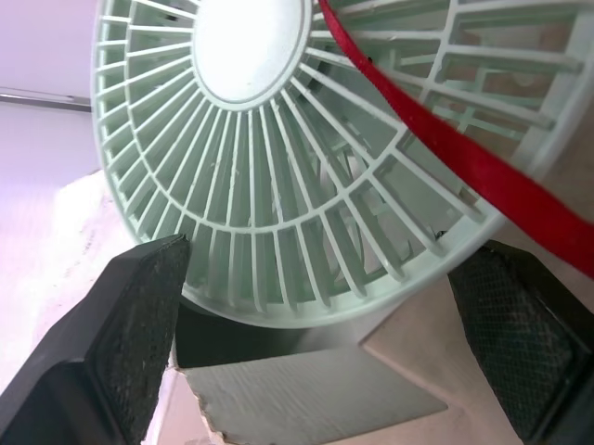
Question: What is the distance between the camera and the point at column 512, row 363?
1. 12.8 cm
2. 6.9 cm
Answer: 2

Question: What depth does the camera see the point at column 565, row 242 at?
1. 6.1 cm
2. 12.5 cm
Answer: 1

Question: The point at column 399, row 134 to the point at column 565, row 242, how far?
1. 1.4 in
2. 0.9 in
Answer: 1

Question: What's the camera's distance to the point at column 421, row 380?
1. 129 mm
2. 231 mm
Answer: 1

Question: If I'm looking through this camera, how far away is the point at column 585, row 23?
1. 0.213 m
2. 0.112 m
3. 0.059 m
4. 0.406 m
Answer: 3

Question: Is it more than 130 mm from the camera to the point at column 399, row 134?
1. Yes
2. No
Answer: 2

